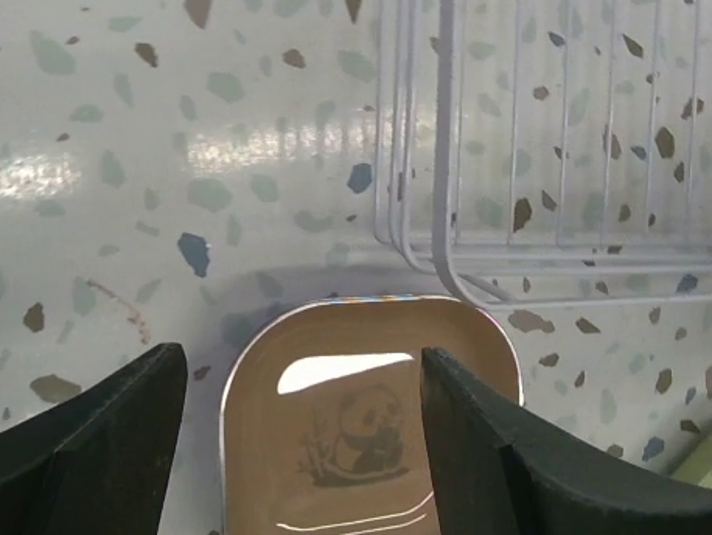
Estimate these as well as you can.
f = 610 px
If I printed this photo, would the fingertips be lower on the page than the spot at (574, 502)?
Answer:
no
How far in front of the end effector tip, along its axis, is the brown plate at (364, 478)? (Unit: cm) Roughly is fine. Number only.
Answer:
4
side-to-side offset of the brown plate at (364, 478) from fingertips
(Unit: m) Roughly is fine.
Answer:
0.02 to the right
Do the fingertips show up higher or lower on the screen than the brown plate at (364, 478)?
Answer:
higher
